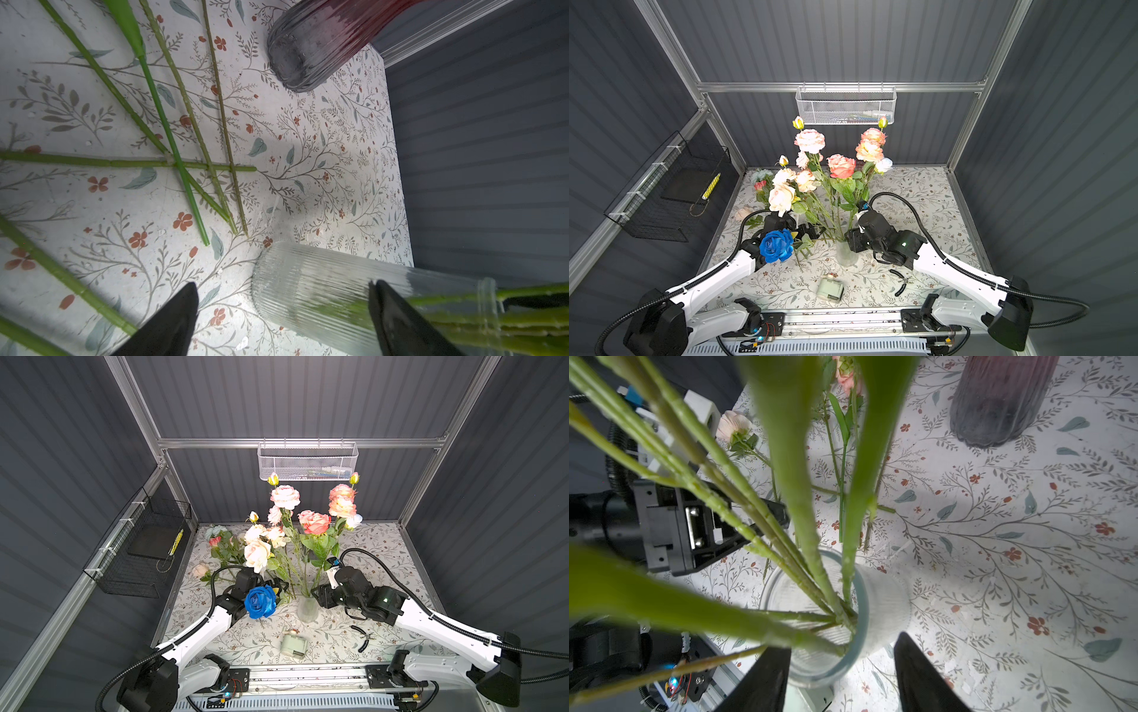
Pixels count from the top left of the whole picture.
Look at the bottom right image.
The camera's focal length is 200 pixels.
wrist image vertical delta from the tool axis to the dark red ribbed vase at <1000, 402>: Up: 106 mm.
the dark red ribbed vase at <1000, 402> offset from the jaw tips along pointing direction: 201 mm.
the dark red ribbed vase at <1000, 402> sideways correction: Right: 184 mm.
